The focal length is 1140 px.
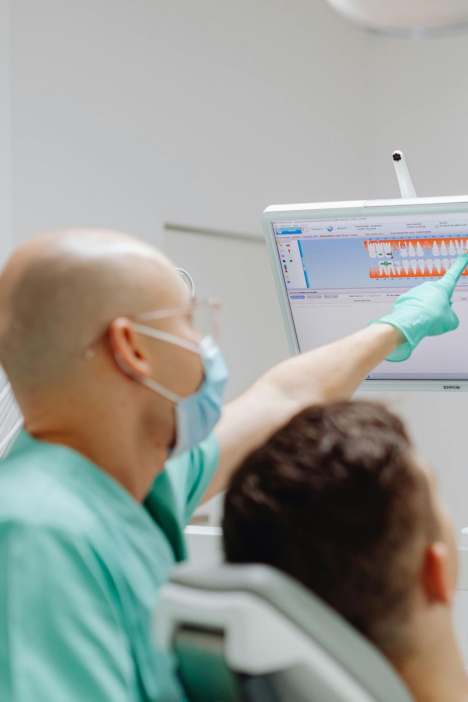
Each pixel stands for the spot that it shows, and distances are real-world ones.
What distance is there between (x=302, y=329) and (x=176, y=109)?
5.55ft

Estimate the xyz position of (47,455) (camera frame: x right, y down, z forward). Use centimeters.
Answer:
(-17, 10, 105)

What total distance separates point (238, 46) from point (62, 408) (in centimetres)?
295

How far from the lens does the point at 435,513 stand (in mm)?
933

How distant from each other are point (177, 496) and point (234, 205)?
2583 mm

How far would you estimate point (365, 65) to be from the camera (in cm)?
436

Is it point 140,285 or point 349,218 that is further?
point 349,218

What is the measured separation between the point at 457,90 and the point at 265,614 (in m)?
3.53

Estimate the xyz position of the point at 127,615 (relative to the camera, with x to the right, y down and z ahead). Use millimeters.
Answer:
(-95, 238, 1016)

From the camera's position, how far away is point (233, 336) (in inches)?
153

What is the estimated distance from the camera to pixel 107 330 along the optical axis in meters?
1.08

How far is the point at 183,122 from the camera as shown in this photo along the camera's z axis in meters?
3.65

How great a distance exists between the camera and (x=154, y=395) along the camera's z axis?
112 cm

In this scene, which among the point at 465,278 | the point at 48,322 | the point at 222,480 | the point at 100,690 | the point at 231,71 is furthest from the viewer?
the point at 231,71

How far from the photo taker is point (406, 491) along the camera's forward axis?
0.91 metres

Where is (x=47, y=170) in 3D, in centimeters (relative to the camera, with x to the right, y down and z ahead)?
(-52, -50, 327)

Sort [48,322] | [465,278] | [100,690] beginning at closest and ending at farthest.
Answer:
[100,690], [48,322], [465,278]

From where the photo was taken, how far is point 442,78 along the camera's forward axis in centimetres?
409

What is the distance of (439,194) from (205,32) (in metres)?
1.02

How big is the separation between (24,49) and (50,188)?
375 millimetres

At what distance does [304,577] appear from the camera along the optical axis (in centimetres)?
90

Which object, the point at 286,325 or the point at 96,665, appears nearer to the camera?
the point at 96,665

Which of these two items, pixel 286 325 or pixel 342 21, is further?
pixel 342 21
